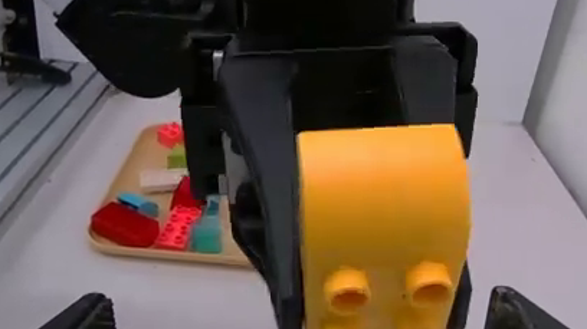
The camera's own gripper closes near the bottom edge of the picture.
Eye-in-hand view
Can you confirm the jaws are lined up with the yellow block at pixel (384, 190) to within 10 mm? no
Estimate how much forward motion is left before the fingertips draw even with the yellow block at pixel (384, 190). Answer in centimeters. around 1.8 cm
